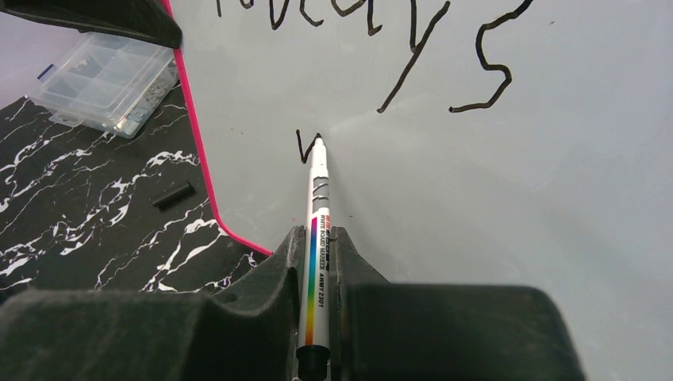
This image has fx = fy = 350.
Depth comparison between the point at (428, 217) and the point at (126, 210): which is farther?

The point at (126, 210)

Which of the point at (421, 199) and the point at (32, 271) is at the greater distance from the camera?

The point at (32, 271)

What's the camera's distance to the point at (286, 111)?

8.0in

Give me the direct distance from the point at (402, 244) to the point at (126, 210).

12.0in

